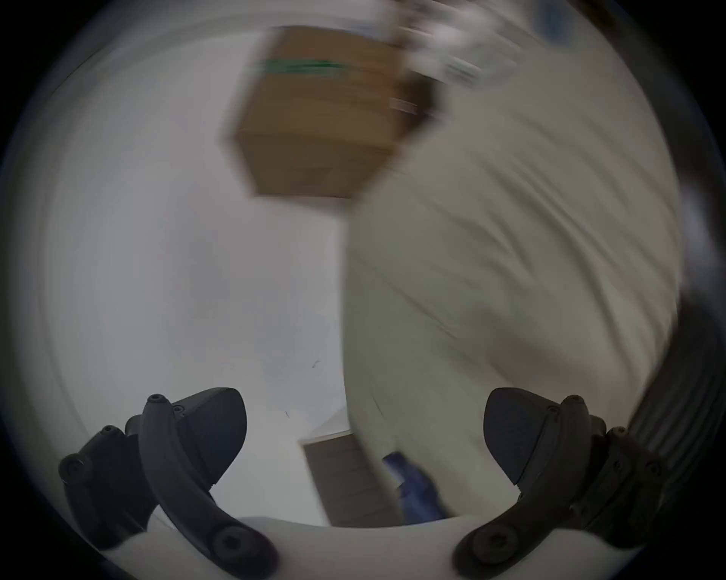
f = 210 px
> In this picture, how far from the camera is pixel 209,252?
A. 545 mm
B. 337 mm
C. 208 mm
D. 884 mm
D
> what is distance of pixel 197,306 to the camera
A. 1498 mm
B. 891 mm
B
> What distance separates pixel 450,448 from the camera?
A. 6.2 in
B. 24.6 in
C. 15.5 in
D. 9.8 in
C
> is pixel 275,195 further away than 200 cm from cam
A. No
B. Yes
A
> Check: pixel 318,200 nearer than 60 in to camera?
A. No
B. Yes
B
